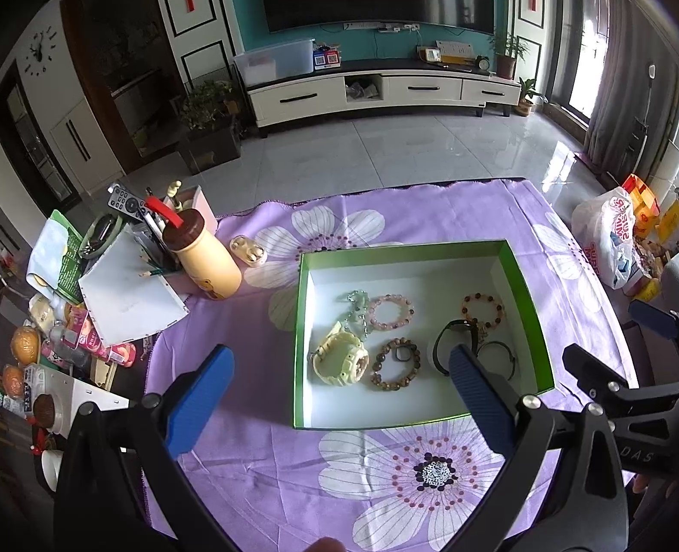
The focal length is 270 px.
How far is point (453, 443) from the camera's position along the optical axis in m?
0.241

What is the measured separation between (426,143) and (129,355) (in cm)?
162.0

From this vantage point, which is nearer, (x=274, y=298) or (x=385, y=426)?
(x=385, y=426)

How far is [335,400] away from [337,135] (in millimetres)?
1570

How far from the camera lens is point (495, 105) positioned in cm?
160.2

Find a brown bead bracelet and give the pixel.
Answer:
[395, 363]

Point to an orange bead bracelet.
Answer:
(483, 309)

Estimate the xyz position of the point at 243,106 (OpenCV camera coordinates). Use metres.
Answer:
(-0.635, -1.118, 1.406)

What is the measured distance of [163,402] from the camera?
6.4 cm

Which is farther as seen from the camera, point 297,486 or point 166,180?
point 166,180

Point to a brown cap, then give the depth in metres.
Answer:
(185, 229), 0.284 metres

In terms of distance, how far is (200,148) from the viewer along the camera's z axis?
1.325 m

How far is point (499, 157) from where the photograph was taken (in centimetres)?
126.5

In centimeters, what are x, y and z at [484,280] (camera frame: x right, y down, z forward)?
(21.3, 0.8, 35.0)

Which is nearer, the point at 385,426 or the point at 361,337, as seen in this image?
the point at 385,426

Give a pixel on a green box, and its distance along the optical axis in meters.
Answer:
[529,316], 0.253 meters

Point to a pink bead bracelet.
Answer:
[391, 311]

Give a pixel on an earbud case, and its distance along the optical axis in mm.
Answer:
(249,251), 412 mm

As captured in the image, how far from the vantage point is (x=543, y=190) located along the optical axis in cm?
109.2

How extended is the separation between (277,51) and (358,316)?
5.191 ft

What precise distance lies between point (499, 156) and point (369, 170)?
845mm

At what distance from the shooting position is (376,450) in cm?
25.0

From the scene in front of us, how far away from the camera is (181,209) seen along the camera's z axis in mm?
385
